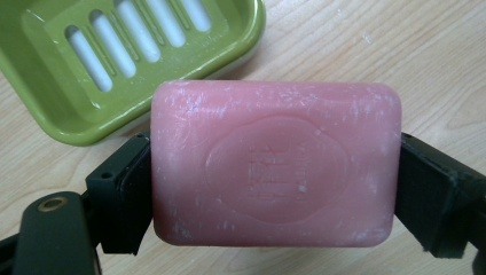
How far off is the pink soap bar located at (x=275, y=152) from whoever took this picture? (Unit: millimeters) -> roughly 70 millimeters
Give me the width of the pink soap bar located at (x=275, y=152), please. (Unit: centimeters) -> roughly 4.8 centimeters
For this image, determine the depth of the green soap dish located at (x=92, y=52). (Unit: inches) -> roughly 5.7 inches
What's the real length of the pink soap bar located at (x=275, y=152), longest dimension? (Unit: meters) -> roughly 0.072 meters
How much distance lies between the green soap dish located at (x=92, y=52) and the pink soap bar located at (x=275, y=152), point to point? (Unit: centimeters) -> roughly 13.4 centimeters
